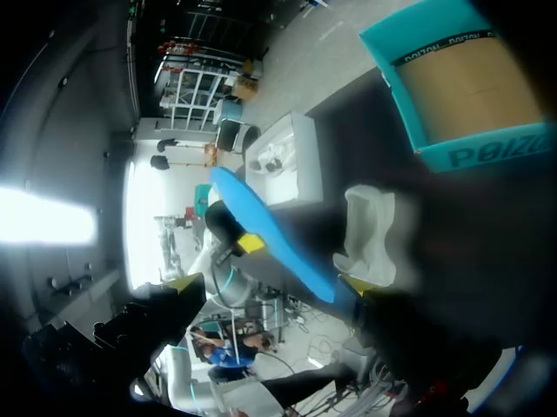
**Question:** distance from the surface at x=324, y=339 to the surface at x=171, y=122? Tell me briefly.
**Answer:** roughly 17.4 feet

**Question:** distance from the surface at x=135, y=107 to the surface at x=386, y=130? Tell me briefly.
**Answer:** roughly 17.5 feet

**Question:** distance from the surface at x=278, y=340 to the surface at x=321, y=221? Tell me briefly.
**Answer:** roughly 8.2 feet

